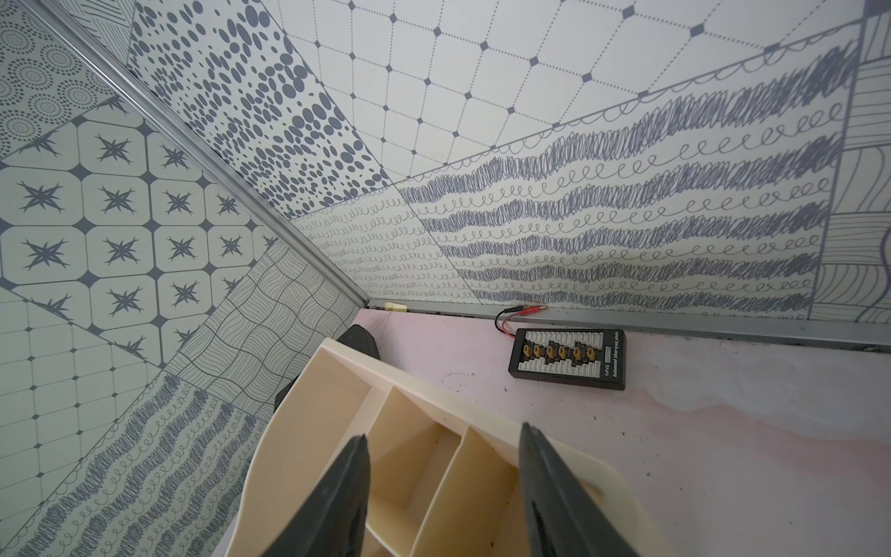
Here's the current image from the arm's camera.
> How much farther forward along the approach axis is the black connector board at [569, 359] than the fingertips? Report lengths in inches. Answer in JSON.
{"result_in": 9.9}
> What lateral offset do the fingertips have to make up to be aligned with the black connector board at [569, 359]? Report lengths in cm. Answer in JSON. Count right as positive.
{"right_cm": 16.3}
